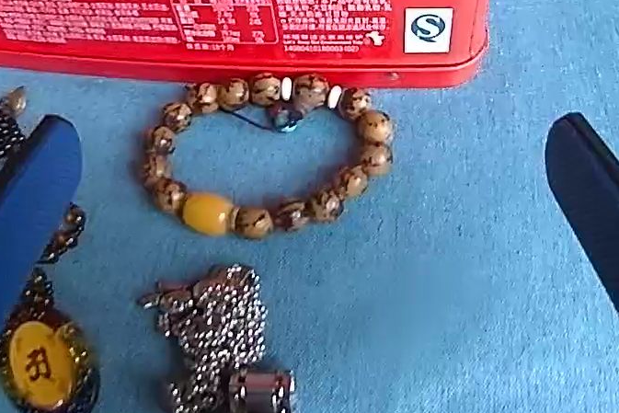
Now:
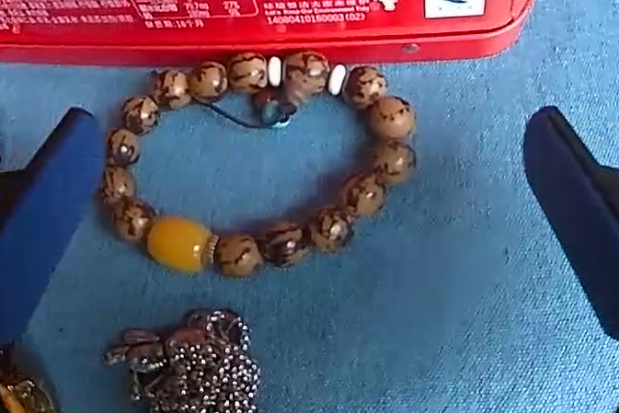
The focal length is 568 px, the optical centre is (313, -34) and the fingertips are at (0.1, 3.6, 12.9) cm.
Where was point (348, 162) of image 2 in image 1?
[341, 158]
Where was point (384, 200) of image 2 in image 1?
[368, 184]
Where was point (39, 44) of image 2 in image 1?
[89, 58]
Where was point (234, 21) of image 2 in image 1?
[258, 47]
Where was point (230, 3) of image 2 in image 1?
[257, 32]
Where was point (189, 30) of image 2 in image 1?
[221, 53]
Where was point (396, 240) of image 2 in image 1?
[376, 216]
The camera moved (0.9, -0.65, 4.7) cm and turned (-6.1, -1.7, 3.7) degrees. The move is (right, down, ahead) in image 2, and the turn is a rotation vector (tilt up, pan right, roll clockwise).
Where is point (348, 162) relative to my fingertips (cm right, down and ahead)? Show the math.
In image 1: (341, 158)
Lens distortion: small
Corrected for the turn = (341, 158) rotated by (6.1, 1.7, -3.7) degrees = (367, 90)
Disparity in y = 90 - 162 = -72 px
Pixels from centre = 90 - (-34) = 124 px
Depth = (focal length * move down - pixels from centre * move ahead) / disparity = (568 * (-0.65) - 124 * 4.7) / (-72) = (-369.2 - 582.8) / (-72) = -952 / (-72) = 13.2 cm
Right of the camera ~ 0.9 cm
Down from the camera ~ 4.8 cm
Offset = (right, down, depth) - fingertips = (0.9, 4.8, 13.2) - (0.1, 3.6, 12.9) = (0.8, 1.2, 0.3) cm
Between the fingers? maybe
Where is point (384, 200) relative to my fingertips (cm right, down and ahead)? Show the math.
In image 1: (368, 184)
Lens distortion: significant, but it mostly cancels in the depth
Corrected for the turn = (368, 184) rotated by (6.1, 1.7, -3.7) degrees = (395, 113)
Disparity in y = 113 - 200 = -87 px
Pixels from centre = 113 - (-34) = 147 px
Depth = (focal length * move down - pixels from centre * move ahead) / disparity = (568 * (-0.65) - 147 * 4.7) / (-87) = (-369.2 - 690.9) / (-87) = -1060.1 / (-87) = 12.2 cm
Right of the camera ~ 1.6 cm
Down from the camera ~ 5.4 cm
Offset = (right, down, depth) - fingertips = (1.6, 5.4, 12.2) - (0.1, 3.6, 12.9) = (1.5, 1.8, -0.7) cm
Between the fingers? maybe
